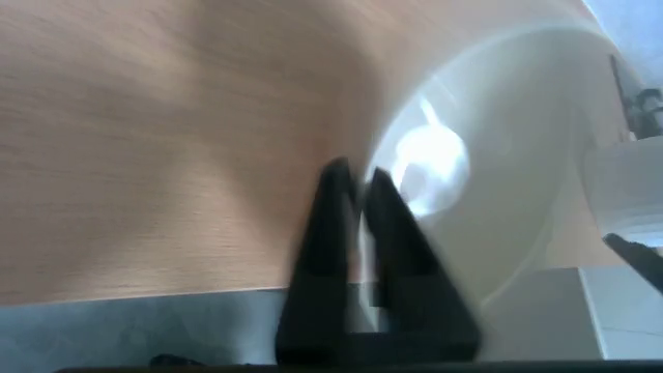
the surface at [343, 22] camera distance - 20 centimetres
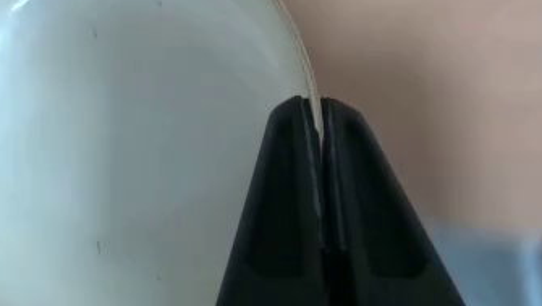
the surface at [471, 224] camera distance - 15 centimetres
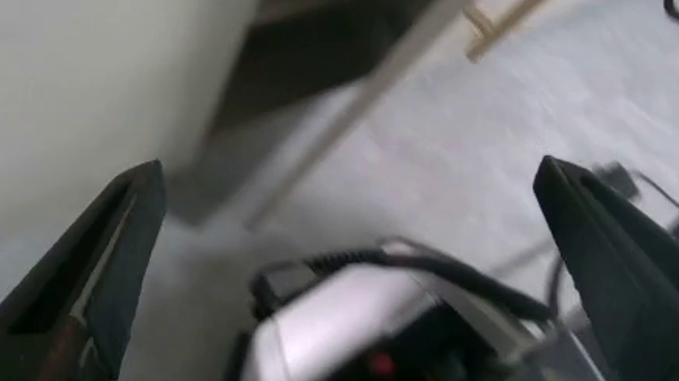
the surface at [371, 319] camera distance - 64 centimetres
